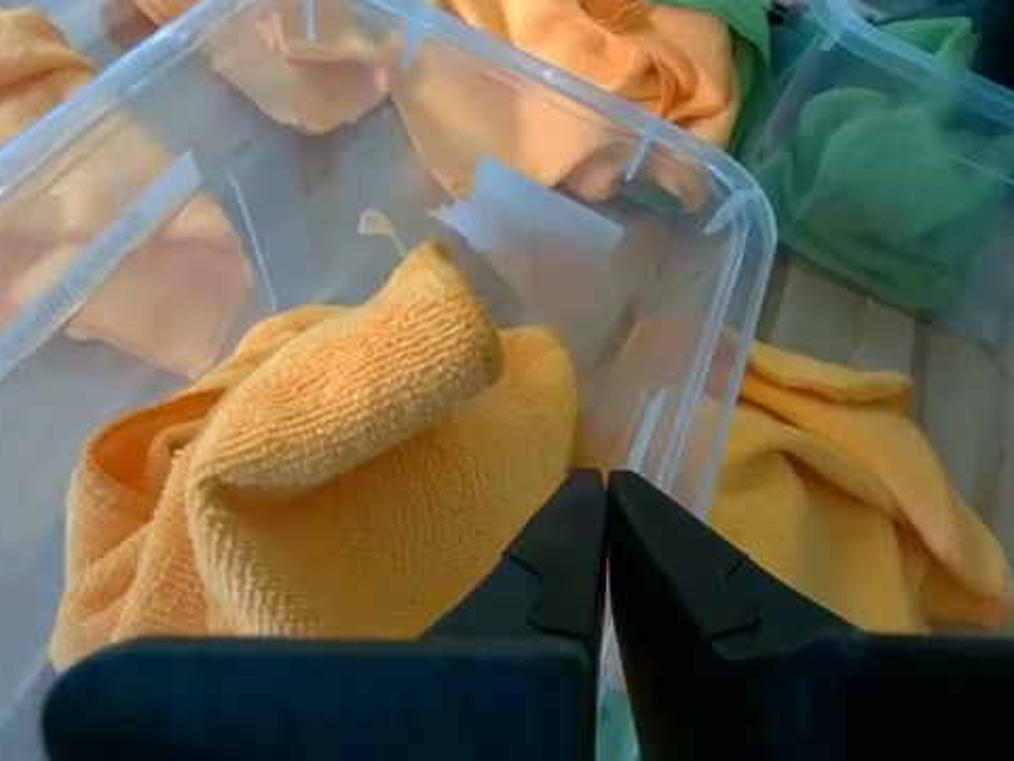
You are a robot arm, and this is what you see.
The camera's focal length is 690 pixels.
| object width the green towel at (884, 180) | 4.9 inches |
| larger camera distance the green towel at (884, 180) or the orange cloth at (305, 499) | the green towel |
